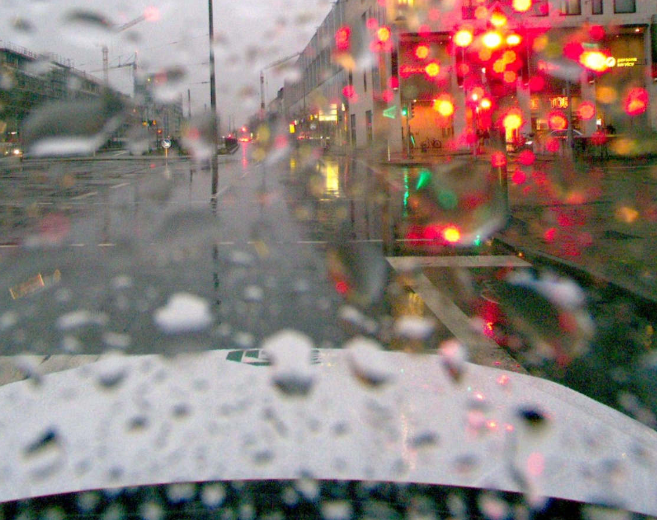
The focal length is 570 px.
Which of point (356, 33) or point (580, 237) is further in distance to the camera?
point (356, 33)

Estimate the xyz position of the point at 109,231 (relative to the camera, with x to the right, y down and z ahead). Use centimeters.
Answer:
(-350, -42, 886)

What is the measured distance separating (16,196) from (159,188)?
25543 millimetres

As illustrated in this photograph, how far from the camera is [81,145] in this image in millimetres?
72718

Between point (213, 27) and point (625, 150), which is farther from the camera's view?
point (213, 27)

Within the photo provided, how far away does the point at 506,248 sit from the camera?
783 cm

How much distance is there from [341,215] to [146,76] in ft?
85.2

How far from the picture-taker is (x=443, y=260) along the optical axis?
23.3 feet

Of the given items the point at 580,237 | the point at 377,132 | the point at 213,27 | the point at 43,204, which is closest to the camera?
the point at 580,237

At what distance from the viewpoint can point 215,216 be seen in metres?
10.4

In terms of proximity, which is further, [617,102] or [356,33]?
[356,33]

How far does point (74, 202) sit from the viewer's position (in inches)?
490

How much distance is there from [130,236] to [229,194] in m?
5.91

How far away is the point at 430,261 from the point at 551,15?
4440 cm

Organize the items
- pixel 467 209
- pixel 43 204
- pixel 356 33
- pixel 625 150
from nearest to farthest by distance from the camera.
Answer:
pixel 467 209, pixel 43 204, pixel 625 150, pixel 356 33

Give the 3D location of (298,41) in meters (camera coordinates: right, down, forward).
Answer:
(-2.90, -20.97, 53.22)

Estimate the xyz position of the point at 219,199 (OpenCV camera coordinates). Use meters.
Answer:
(-2.50, -1.32, 12.79)

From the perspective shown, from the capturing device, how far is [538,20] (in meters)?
43.9

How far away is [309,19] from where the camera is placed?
52.3 m

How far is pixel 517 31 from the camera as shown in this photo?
4411cm

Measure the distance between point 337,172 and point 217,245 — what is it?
163ft

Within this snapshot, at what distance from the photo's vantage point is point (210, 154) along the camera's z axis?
4632 centimetres

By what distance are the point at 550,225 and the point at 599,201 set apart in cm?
300
